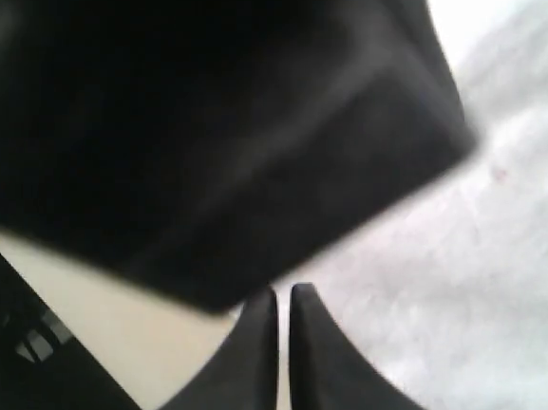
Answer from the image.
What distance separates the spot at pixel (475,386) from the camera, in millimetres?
150mm
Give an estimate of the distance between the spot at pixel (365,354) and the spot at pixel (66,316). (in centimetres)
13.2cm
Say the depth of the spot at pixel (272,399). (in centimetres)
7.5cm
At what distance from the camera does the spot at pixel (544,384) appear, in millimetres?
144mm
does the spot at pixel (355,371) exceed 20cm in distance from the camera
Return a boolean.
false
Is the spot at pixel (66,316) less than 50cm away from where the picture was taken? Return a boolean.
true
